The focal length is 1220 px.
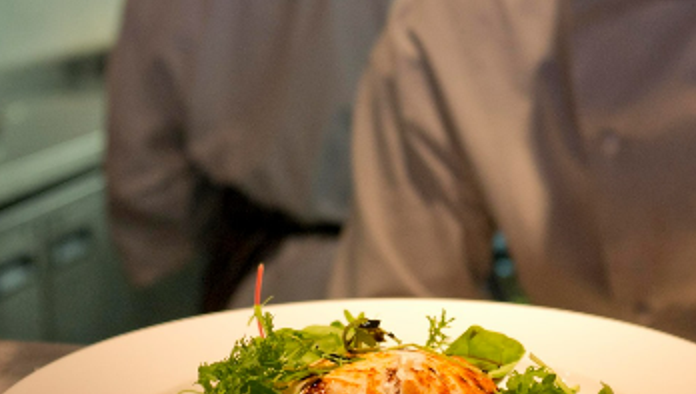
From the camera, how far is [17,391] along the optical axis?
699 millimetres

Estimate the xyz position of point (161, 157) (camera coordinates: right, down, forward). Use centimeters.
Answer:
(-43, -9, 281)

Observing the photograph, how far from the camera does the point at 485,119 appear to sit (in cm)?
156

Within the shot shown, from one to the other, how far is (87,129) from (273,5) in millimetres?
1236

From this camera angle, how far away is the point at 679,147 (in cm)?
147

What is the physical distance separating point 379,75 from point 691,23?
0.42 m

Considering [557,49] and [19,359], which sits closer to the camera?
[19,359]

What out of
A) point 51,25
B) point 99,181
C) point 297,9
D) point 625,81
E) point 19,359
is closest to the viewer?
point 19,359

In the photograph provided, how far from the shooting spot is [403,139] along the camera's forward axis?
162 cm

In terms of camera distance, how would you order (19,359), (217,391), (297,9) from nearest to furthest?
(217,391) < (19,359) < (297,9)

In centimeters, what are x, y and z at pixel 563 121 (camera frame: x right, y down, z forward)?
(27, -10, 155)

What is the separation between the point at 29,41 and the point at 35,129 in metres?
0.74

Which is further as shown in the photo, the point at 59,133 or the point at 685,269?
the point at 59,133

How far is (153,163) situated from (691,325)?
157 centimetres

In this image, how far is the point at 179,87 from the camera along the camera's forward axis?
2689 millimetres

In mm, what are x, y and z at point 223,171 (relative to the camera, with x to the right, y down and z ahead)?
(-275, -58, 2700)

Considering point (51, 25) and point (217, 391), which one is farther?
point (51, 25)

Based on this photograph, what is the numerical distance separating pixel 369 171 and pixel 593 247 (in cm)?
31

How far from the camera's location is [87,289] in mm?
3480

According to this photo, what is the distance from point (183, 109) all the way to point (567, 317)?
6.54 ft

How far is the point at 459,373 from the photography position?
0.67 meters

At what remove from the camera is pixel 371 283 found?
160 cm

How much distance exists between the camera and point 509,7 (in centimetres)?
158
